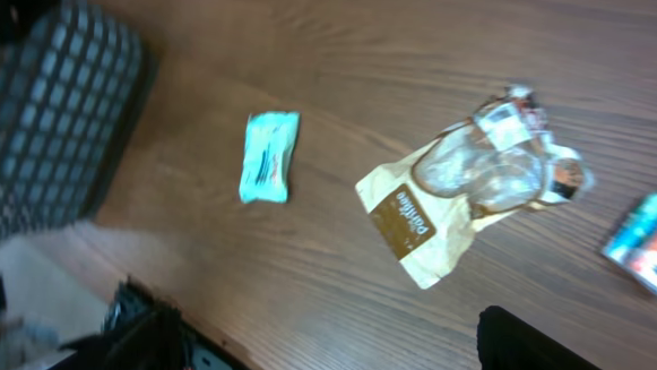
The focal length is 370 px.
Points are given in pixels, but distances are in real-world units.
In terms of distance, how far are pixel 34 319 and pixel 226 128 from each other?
54.2 centimetres

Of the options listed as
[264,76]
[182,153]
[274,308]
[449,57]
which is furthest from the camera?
[182,153]

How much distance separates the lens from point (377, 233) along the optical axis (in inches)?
18.18

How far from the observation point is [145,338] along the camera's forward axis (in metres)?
0.077

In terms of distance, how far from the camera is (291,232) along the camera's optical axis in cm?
50.7

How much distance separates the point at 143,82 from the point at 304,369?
512 mm

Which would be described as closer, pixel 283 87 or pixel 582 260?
pixel 582 260

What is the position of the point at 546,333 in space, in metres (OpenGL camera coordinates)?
(0.234, -0.159, -0.383)

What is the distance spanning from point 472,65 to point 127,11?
0.607 metres

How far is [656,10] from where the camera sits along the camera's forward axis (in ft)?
1.229

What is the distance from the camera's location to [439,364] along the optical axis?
420mm

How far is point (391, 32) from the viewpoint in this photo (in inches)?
18.92

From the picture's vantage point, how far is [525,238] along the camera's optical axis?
400 mm

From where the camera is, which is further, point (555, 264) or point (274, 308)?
point (274, 308)

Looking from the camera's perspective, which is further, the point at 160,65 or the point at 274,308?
the point at 160,65

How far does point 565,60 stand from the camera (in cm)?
40.2

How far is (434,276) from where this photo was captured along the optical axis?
42.5cm

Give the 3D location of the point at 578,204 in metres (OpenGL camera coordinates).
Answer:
(0.269, -0.021, -0.384)

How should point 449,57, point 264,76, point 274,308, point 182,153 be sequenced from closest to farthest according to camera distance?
point 449,57 → point 274,308 → point 264,76 → point 182,153

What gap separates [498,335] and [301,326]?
44.3 centimetres

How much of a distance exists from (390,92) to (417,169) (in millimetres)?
113

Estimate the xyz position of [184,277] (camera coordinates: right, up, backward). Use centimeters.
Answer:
(-22.1, -14.3, -56.8)

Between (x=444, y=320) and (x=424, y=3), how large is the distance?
15.50 inches
